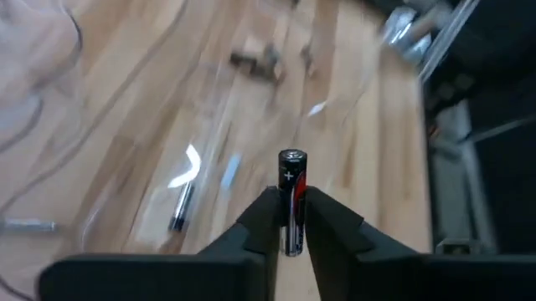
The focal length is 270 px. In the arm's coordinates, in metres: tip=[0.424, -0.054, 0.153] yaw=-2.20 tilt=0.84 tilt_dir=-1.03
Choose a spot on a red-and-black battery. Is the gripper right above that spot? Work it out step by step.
Red-and-black battery: at (292, 201)
Going straight down, the gripper lands at: (209, 239)
Error right in the picture ≈ -0.004 m
Error up in the picture ≈ -0.002 m
Picture right, in the arm's axes = (cos(yaw), sin(yaw)) = (cos(-2.20), sin(-2.20)) = (-0.589, -0.808)
Picture up, in the arm's axes = (-sin(yaw), cos(yaw)) = (0.808, -0.589)
Move = error right × picture right + error up × picture up = -0.004 × (-0.589, -0.808) + (-0.002) × (0.808, -0.589) = (0.001, 0.004) m
New position = tip + move = (0.424, -0.054) + (0.001, 0.004) = (0.425, -0.050) m
Distance to move = √(0.001² + 0.004²) = 0.004 m
Lined up (within 0.02 m)? 0.004 < 0.02, so yes
